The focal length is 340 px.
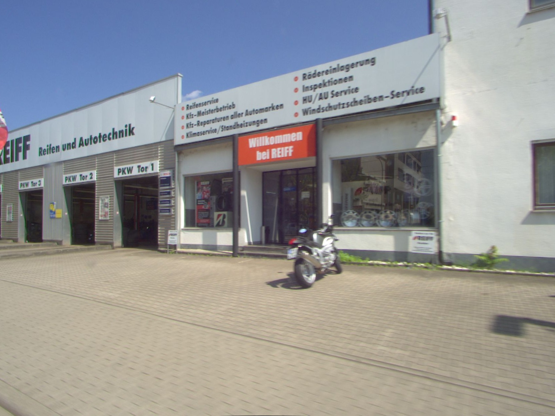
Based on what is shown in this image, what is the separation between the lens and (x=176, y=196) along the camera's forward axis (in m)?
12.8

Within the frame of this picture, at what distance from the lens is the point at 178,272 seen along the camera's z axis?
8395 mm

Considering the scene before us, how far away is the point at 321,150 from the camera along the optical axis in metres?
9.69

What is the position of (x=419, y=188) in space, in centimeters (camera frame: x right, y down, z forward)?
(376, -49, 926)

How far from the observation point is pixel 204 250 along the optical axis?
39.0 feet

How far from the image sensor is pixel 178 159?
42.1 feet

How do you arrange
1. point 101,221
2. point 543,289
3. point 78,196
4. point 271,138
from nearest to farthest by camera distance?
point 543,289
point 271,138
point 101,221
point 78,196

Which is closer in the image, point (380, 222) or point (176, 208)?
point (380, 222)

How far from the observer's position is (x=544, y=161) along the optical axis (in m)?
7.91

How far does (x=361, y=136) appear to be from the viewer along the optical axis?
9610 millimetres

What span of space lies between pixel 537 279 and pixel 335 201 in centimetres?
503

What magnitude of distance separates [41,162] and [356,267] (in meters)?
18.7

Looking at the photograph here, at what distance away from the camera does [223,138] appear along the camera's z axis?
11.7 m

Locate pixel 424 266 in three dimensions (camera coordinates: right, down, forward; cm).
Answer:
(351, 135, 830)

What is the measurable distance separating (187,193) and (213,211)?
124 cm

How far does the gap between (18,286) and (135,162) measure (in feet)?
27.8

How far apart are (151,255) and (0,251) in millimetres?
7307

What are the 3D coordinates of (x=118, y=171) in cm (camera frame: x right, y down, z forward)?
(-714, -157, 1503)

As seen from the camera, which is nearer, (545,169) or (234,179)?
(545,169)

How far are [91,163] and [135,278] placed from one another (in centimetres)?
1093

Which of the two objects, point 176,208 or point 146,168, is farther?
point 146,168

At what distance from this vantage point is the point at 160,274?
26.4 feet

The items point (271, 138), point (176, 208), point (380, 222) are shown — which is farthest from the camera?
point (176, 208)
